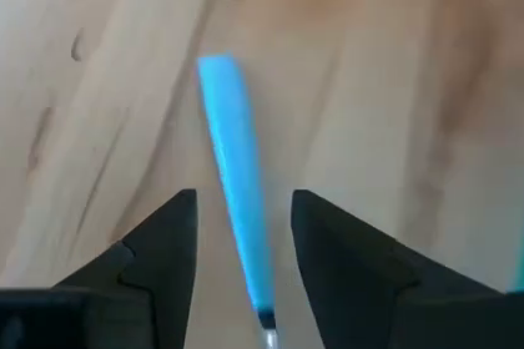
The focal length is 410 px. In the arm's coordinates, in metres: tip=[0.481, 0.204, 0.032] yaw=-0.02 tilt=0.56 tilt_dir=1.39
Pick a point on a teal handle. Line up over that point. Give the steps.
Teal handle: at (236, 218)
Going straight down, the gripper lands at: (231, 209)
Error right in the image: about 0.002 m
Error up in the image: about -0.003 m
Image right, in the arm's axes = (cos(yaw), sin(yaw)) = (cos(-0.02), sin(-0.02)) = (1.000, -0.020)
Image up, in the arm's axes = (-sin(yaw), cos(yaw)) = (0.020, 1.000)
Move = error right * image right + error up * image up = 0.002 * (1.000, -0.020) + (-0.003) * (0.020, 1.000) = (0.002, -0.003) m
Target = tip + move = (0.481, 0.204) + (0.002, -0.003) = (0.483, 0.201) m
Distance to move = sqrt(0.002^2 + (-0.003)^2) = 0.004 m
Lined up before the move (within 0.02 m)? 0.004 < 0.02, so yes
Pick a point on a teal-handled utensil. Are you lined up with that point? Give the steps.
Teal-handled utensil: at (228, 157)
Going straight down, the gripper lands at: (231, 209)
Error right in the image: about 0.000 m
Error up in the image: about 0.018 m
Image right, in the arm's axes = (cos(yaw), sin(yaw)) = (cos(-0.02), sin(-0.02)) = (1.000, -0.020)
Image up, in the arm's axes = (-sin(yaw), cos(yaw)) = (0.020, 1.000)
Move = error right * image right + error up * image up = 0.000 * (1.000, -0.020) + 0.018 * (0.020, 1.000) = (0.000, 0.018) m
Target = tip + move = (0.481, 0.204) + (0.000, 0.018) = (0.481, 0.222) m
Distance to move = sqrt(0.000^2 + 0.018^2) = 0.018 m
Lined up (within 0.02 m)? 0.018 < 0.02, so yes
